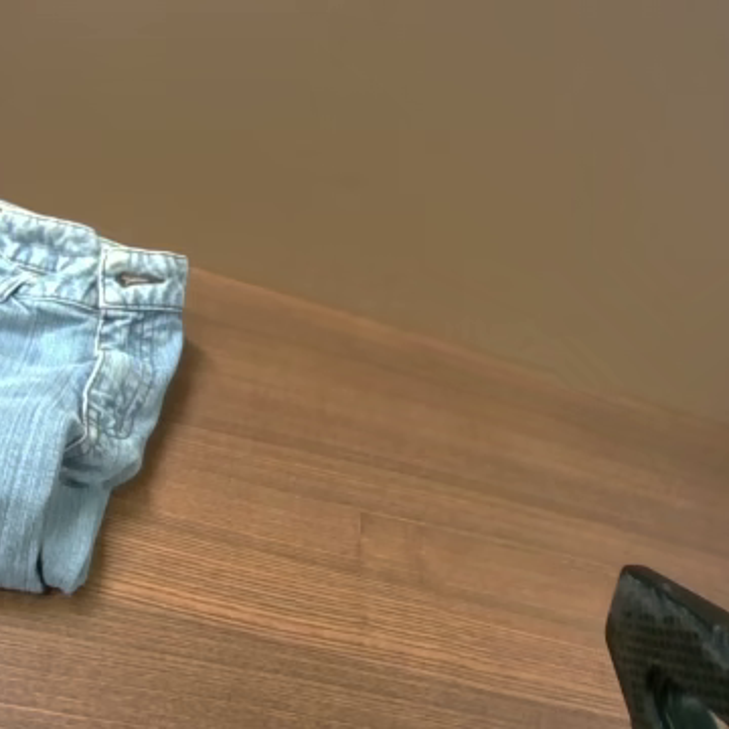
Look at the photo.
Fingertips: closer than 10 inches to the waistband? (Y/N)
N
